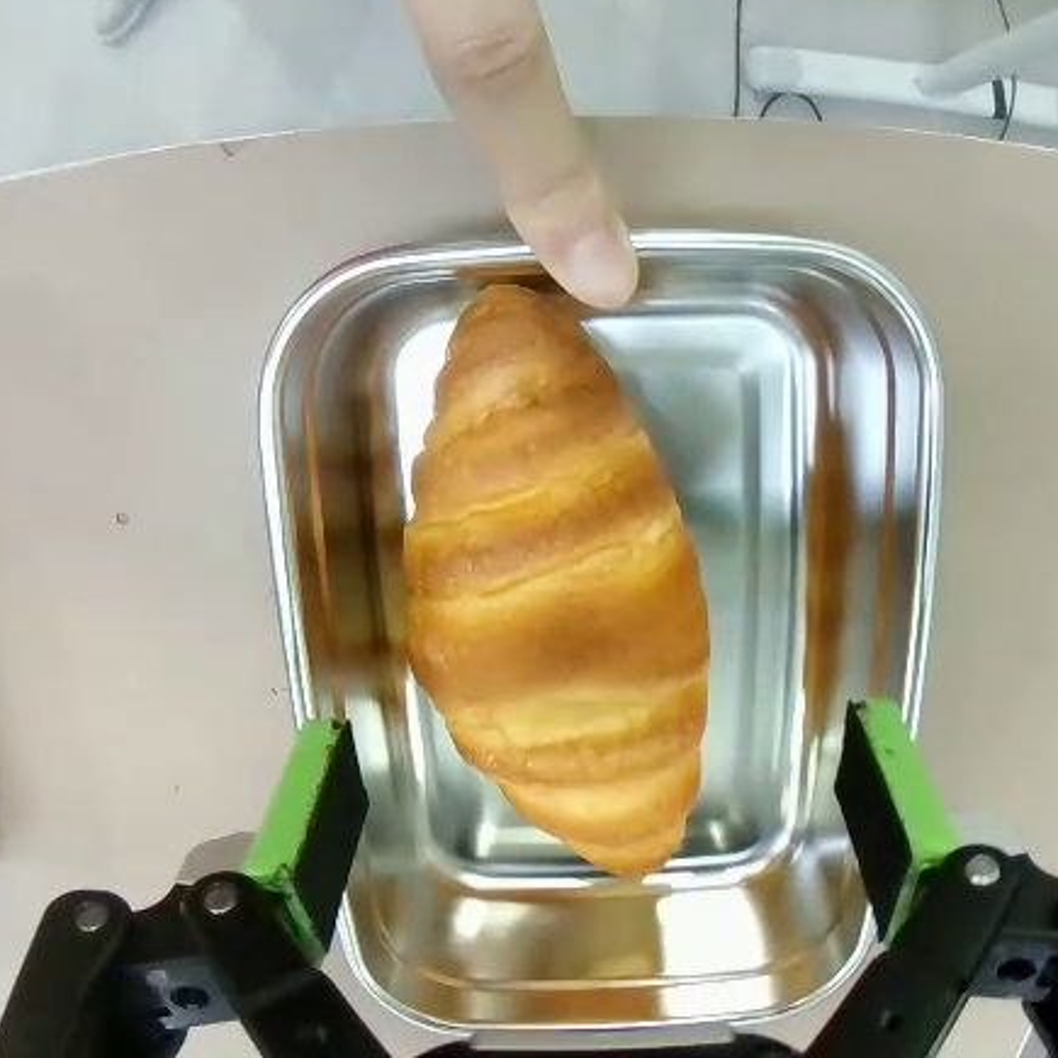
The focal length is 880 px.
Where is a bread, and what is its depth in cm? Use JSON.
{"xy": [555, 572], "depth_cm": 17.3}
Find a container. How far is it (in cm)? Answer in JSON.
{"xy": [886, 618], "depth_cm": 17.7}
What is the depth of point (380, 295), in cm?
16.7
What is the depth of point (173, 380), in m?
0.21
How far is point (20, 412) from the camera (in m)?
0.21
